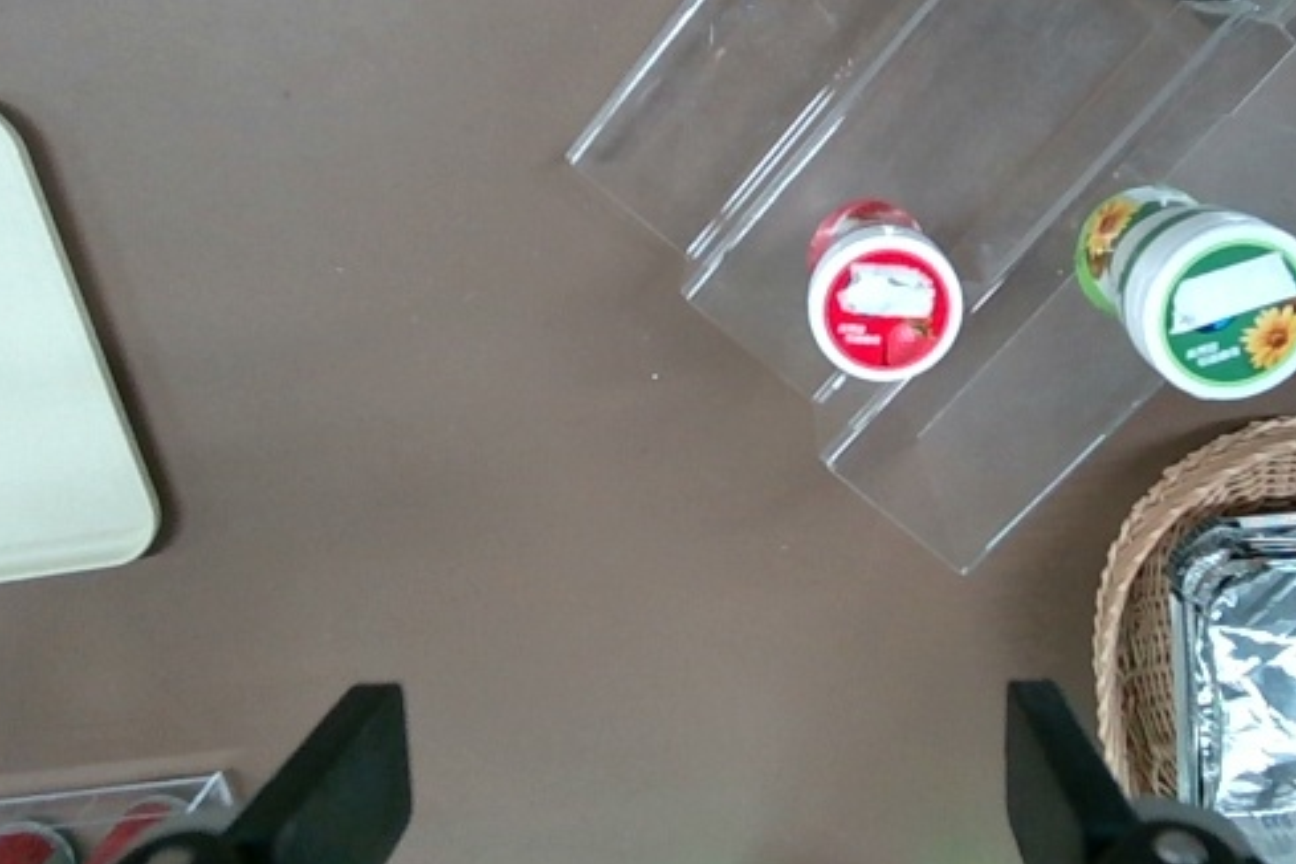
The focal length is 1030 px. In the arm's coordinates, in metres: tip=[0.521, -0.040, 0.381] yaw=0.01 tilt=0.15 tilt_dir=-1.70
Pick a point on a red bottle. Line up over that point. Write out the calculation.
Red bottle: pixel (881, 295)
Where the gripper would land: (774, 232)
Error right in the picture: about 0.042 m
Error up in the picture: about 0.007 m (measured parallel to the ground, though from here the point appears below the landing spot)
Picture right, in the arm's axes = (cos(yaw), sin(yaw)) = (cos(0.01), sin(0.01)) = (1.000, 0.010)
Picture up, in the arm's axes = (-sin(yaw), cos(yaw)) = (-0.010, 1.000)
Move = error right * picture right + error up * picture up = 0.042 * (1.000, 0.010) + 0.007 * (-0.010, 1.000) = (0.042, 0.007) m
New position = tip + move = (0.521, -0.040) + (0.042, 0.007) = (0.563, -0.033) m
Length of the move = sqrt(0.042^2 + 0.007^2) = 0.043 m
Lined up to begin with (within 0.02 m)? 0.043 >= 0.02, so no
